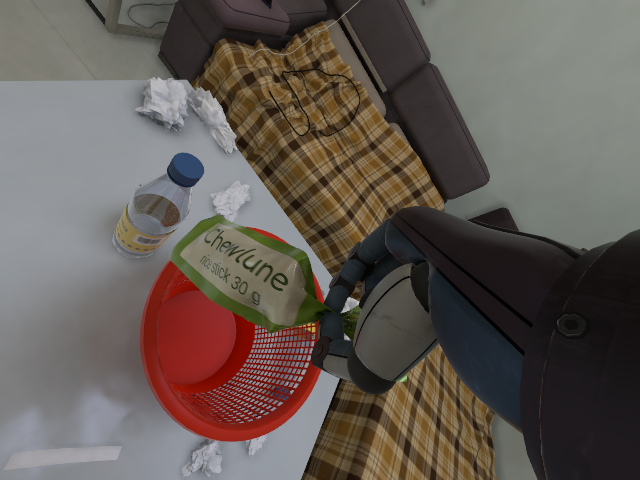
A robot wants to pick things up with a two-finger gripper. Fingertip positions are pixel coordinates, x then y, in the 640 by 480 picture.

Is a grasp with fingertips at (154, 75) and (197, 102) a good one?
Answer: No

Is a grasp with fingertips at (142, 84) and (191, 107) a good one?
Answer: Yes

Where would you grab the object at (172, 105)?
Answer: [[140, 89], [190, 112]]

